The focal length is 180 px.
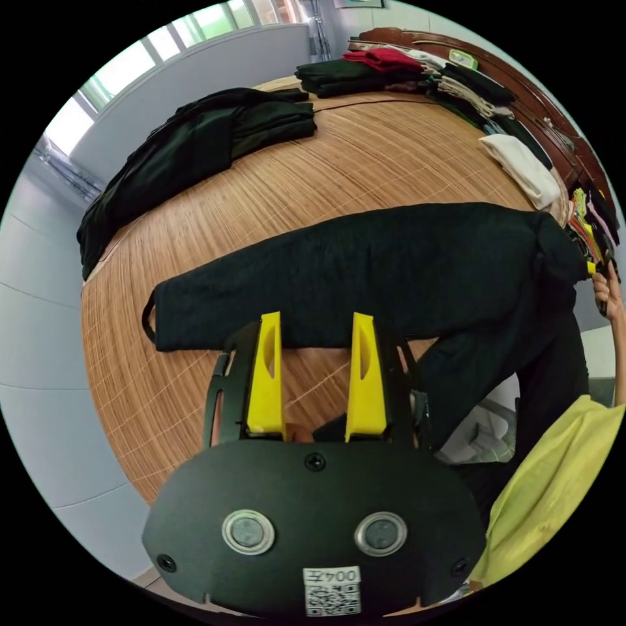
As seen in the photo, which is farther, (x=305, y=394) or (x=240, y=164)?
(x=240, y=164)

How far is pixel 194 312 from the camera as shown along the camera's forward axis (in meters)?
0.298

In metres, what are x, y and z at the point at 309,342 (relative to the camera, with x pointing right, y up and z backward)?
(-0.007, -0.035, -0.273)

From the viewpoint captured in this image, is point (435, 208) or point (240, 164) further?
point (240, 164)

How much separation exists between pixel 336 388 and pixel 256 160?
57.8 centimetres

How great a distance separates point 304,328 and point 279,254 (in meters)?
0.131

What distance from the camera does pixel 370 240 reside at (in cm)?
27.3

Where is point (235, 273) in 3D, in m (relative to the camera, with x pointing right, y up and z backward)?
(-0.137, 0.078, -0.296)

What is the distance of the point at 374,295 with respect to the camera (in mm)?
263

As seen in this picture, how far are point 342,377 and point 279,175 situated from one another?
17.92 inches

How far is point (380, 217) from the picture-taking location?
0.275 metres

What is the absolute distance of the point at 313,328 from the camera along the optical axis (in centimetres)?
27.3

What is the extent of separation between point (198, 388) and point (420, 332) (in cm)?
39.1

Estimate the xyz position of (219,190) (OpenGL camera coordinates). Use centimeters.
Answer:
(-24.5, 33.2, -36.7)

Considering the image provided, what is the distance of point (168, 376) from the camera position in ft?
0.985

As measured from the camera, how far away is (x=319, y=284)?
278 millimetres

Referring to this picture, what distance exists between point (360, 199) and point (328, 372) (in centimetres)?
33.6

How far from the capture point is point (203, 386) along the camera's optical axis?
289 mm

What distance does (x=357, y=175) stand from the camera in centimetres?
33.3

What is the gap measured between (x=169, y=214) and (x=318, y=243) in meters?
0.469
